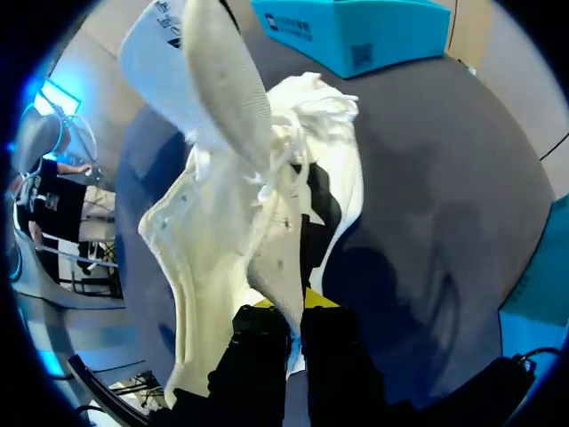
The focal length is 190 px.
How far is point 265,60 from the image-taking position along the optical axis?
0.972 feet

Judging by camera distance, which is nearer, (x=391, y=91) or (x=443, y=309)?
(x=443, y=309)

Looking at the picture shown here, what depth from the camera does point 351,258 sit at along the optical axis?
0.182 m

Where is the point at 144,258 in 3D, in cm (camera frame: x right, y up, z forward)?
(-29.6, -7.7, 26.9)

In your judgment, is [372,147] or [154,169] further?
[154,169]

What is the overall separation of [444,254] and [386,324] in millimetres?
97

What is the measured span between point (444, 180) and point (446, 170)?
0.015 metres

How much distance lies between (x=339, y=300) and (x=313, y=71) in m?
0.349

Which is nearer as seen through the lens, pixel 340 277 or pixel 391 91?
pixel 340 277

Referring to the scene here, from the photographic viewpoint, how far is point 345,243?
18.7 centimetres

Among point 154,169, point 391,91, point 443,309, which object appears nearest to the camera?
point 443,309

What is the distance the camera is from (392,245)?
0.570ft

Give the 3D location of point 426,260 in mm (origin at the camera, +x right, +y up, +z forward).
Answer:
(136, -44, 160)

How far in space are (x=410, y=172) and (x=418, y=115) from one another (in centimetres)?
9.9

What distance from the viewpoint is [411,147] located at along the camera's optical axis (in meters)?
0.187

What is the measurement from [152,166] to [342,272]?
1.420ft

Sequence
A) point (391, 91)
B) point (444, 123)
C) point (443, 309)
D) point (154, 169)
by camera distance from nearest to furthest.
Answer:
point (443, 309) → point (444, 123) → point (391, 91) → point (154, 169)

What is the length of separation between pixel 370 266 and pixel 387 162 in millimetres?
118

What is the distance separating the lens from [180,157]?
28.8cm

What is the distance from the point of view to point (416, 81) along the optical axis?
0.200m

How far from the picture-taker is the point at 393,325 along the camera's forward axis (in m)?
0.155

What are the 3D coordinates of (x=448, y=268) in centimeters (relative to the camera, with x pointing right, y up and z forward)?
(16.5, -5.4, 15.0)

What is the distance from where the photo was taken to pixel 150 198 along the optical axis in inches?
11.59
